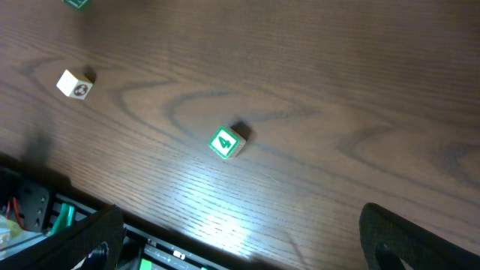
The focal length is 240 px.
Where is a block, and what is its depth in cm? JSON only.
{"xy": [73, 85], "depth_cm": 35.5}
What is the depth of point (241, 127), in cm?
31.0
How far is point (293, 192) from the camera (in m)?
0.288
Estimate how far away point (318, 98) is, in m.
0.286
